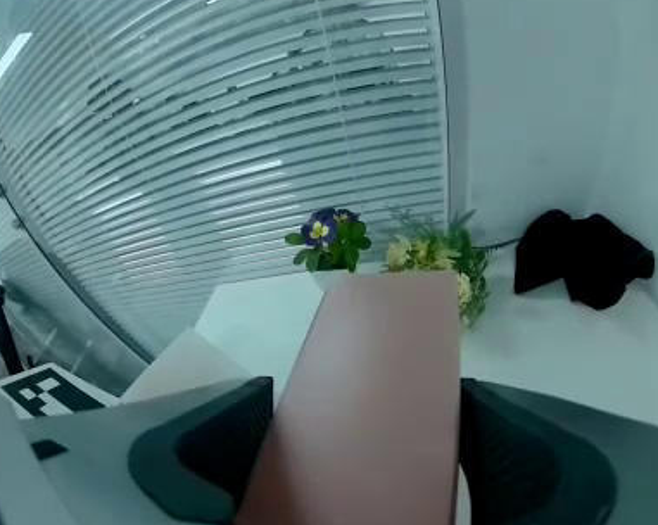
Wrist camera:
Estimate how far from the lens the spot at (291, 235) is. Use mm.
400 millimetres or so.

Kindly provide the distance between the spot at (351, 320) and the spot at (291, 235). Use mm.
It's about 313 millimetres.

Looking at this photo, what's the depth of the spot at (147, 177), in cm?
The spot at (147, 177) sits about 44.7 centimetres away.

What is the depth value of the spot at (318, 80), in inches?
Roughly 13.2 inches.

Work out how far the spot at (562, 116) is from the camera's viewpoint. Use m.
About 0.272 metres from the camera.

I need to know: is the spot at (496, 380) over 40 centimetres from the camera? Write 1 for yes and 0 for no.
0

